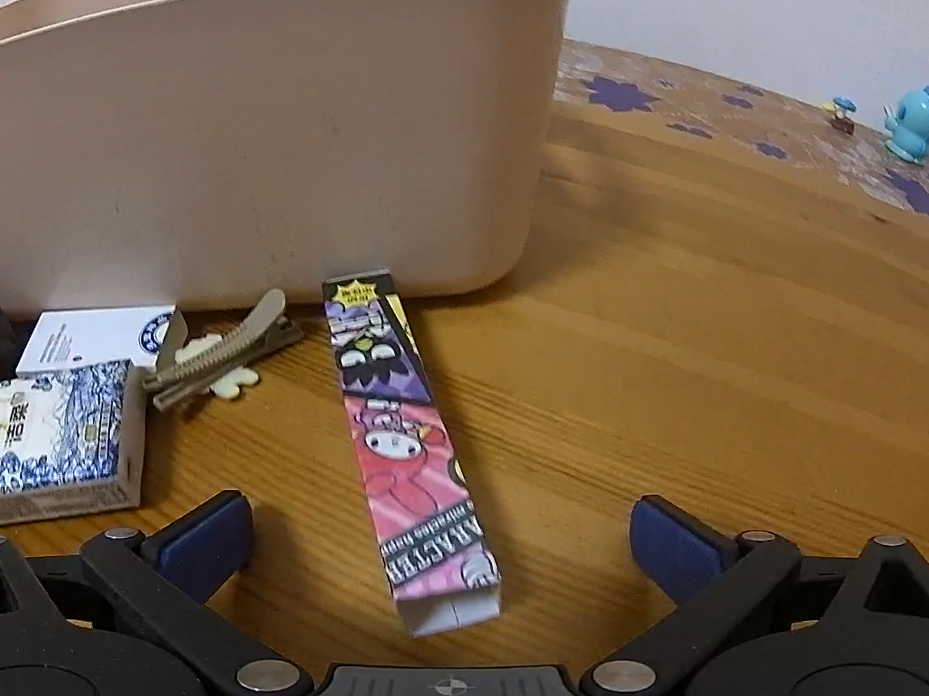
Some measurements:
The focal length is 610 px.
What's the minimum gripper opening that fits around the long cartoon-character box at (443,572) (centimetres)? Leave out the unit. 2.3
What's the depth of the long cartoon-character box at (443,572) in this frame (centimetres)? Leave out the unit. 12.4
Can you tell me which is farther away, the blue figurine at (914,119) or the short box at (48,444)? blue figurine
